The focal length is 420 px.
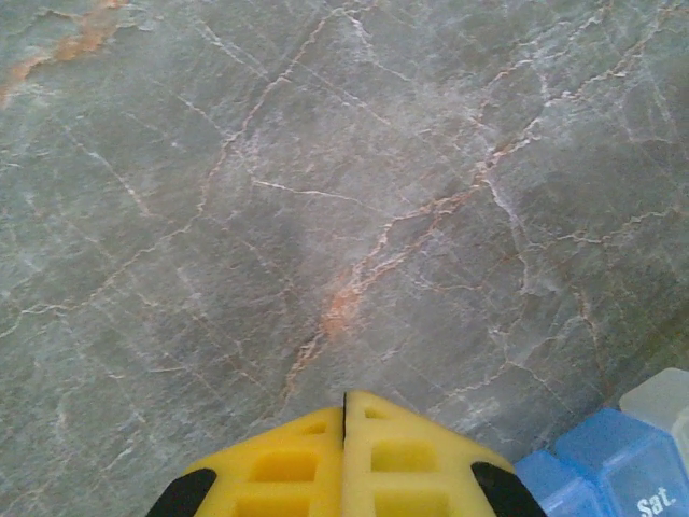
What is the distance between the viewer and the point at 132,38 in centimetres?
11.2

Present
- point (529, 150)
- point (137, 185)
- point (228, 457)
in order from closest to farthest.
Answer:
point (228, 457) → point (137, 185) → point (529, 150)

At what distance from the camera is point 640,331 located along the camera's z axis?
5.84 inches

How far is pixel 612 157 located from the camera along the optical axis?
142 millimetres

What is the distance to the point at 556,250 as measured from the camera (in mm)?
140

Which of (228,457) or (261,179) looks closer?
(228,457)

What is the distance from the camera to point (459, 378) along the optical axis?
0.136 metres

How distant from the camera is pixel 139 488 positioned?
118mm

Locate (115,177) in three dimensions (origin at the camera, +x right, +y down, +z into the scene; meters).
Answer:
(-0.060, -0.022, 0.113)

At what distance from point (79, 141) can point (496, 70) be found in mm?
123

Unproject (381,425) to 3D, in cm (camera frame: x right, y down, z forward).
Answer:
(0.7, 2.8, 7.2)

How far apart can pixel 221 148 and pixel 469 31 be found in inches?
3.31

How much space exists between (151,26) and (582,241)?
14.7 centimetres

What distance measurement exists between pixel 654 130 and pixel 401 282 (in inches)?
4.12

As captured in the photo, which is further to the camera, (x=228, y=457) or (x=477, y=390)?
(x=477, y=390)

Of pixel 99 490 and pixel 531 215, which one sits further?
pixel 531 215

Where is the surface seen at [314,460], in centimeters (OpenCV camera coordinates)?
(-0.4, 3.2, 6.7)

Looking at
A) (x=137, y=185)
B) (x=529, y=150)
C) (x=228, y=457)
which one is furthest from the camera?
(x=529, y=150)

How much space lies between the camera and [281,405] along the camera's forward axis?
12.5 cm

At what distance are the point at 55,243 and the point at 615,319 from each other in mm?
176

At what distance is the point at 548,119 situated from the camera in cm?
13.7

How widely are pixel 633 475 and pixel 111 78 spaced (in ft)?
0.607

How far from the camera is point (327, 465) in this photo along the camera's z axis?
0.208 feet
